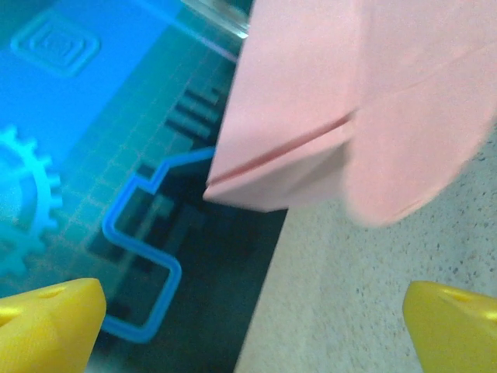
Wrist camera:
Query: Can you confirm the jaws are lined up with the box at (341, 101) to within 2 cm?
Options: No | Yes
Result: No
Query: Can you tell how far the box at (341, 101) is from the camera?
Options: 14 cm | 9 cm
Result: 9 cm
